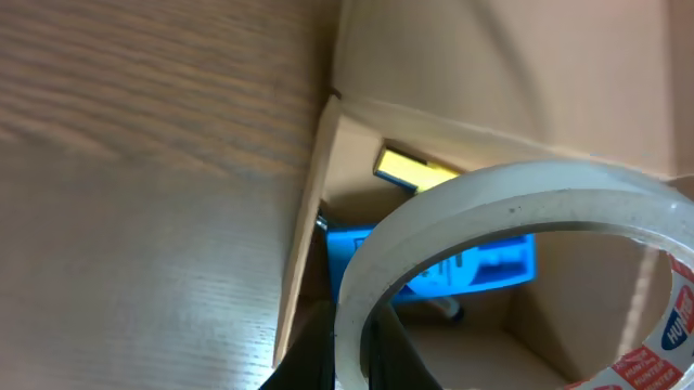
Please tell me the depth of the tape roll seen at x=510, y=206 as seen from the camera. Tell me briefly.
Estimated at 7.3 cm.
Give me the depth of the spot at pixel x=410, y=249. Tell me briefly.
Around 7.9 cm.
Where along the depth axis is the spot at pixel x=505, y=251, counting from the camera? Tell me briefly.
Close to 23.8 cm.
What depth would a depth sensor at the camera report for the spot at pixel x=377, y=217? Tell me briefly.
Looks like 26.6 cm.
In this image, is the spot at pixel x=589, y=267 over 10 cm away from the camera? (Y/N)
Y
